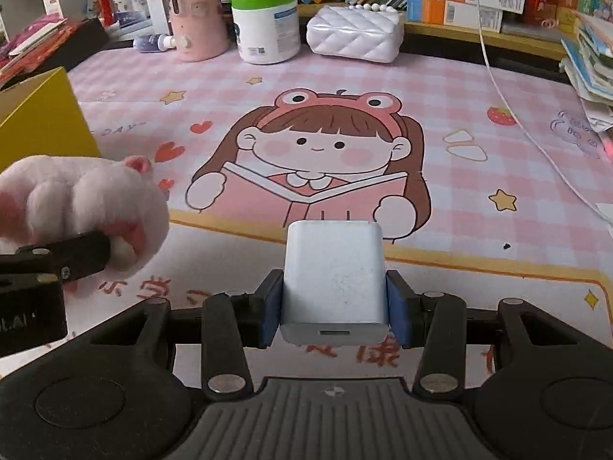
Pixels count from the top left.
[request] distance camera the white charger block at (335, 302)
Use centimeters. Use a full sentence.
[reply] From the lens, the white charger block at (335, 302) is about 12.4 centimeters away.
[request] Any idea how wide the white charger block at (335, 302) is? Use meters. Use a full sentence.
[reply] Side to side, the width of the white charger block at (335, 302) is about 0.037 meters.
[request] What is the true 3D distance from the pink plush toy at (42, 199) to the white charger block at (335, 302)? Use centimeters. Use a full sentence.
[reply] The segment joining the pink plush toy at (42, 199) and the white charger block at (335, 302) has a length of 13.3 centimeters.
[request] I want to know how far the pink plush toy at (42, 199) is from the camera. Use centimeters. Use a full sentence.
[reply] The pink plush toy at (42, 199) is at a depth of 12.2 centimeters.
